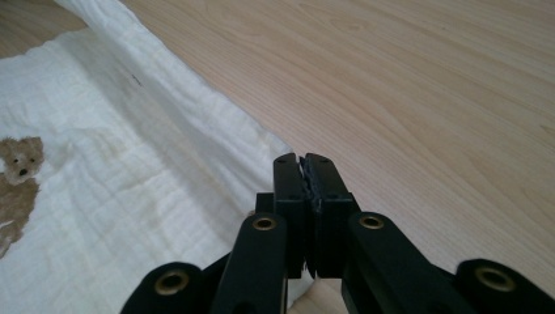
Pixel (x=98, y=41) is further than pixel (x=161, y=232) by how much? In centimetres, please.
About 9.8 cm.
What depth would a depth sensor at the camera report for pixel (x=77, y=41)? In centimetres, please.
25.8 cm, roughly.
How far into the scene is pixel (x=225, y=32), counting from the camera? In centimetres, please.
25.6 cm from the camera.
